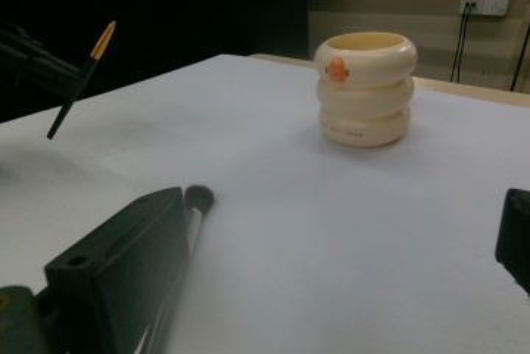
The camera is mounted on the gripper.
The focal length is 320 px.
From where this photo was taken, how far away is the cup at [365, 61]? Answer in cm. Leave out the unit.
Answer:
28.9
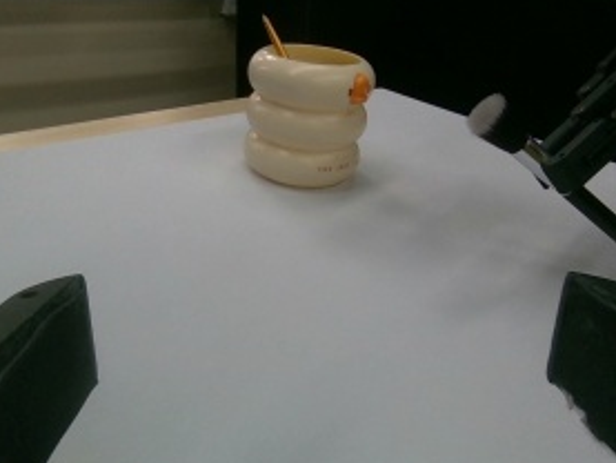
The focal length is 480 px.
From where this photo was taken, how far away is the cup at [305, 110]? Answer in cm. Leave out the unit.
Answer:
36.4
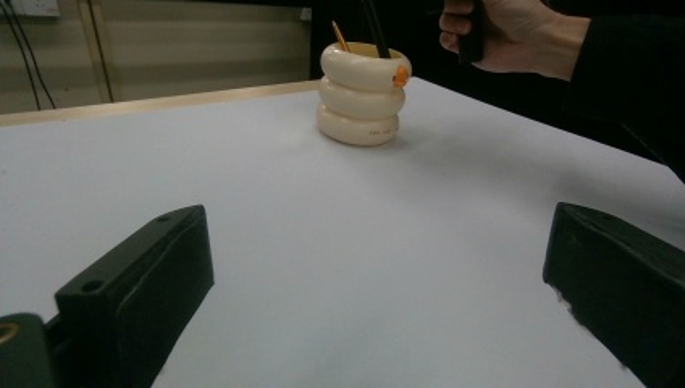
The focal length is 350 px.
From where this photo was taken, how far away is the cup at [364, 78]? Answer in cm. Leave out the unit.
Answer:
35.7
